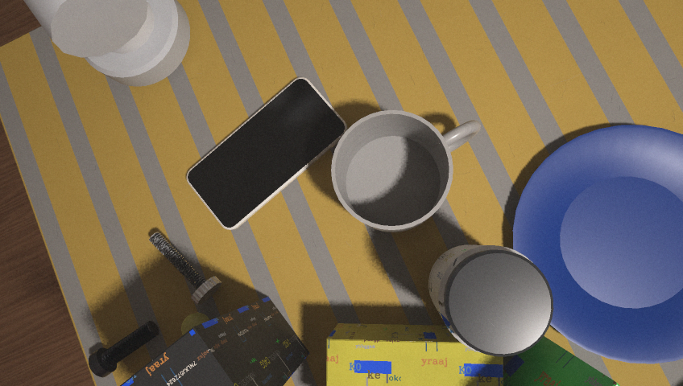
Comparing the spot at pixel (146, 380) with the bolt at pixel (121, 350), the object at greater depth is the bolt at pixel (121, 350).
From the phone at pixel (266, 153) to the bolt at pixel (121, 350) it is twenty-two centimetres.
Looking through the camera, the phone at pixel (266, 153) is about forty-six centimetres away.
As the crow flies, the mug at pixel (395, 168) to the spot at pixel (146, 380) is twenty-seven centimetres.
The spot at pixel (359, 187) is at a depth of forty-five centimetres.
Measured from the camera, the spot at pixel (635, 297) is forty-two centimetres away.
